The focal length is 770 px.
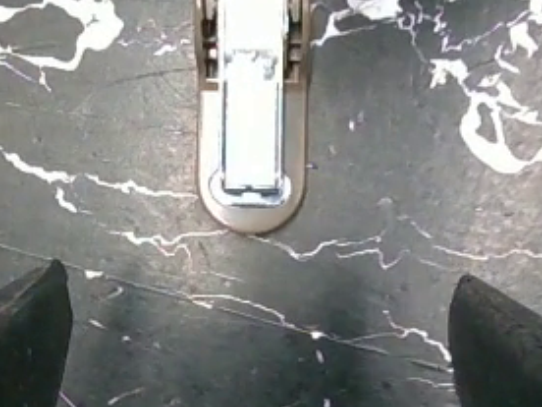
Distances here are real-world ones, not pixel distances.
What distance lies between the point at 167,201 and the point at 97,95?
0.109ft

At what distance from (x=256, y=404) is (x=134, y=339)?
35mm

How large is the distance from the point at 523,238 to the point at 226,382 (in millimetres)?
84

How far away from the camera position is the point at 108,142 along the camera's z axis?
7.84 inches

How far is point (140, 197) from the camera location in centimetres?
19.8

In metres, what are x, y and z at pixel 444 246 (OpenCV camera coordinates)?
(0.044, 0.011, 0.197)

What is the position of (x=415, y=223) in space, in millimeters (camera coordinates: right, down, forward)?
(37, 5, 198)

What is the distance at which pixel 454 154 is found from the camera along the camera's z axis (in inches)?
7.83

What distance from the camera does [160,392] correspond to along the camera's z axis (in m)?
0.195

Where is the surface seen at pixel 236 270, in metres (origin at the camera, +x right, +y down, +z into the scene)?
(-0.009, 0.017, 0.197)

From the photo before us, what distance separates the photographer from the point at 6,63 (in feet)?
0.658

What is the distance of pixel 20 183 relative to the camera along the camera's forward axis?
19.8 centimetres

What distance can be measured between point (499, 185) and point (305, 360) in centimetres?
6.7

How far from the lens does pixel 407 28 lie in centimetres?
20.1

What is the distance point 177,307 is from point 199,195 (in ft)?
0.095

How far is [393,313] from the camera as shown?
0.196 m

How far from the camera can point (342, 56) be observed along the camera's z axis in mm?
201

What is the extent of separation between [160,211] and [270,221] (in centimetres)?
2.8
